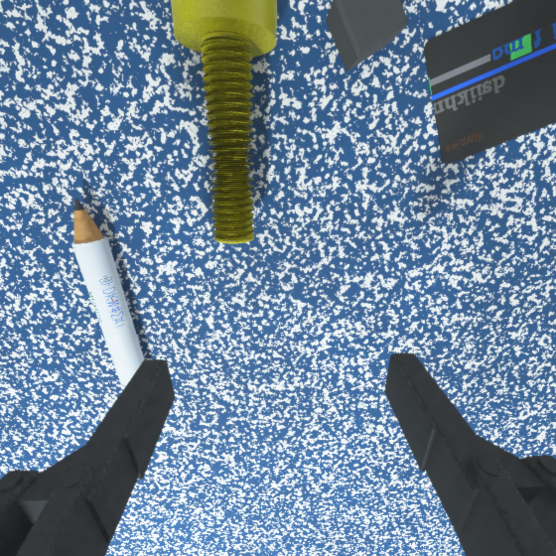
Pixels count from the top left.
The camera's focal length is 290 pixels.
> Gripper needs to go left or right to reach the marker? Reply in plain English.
I'd say left.
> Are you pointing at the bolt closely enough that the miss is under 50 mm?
No.
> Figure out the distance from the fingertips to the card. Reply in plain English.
163 mm away.
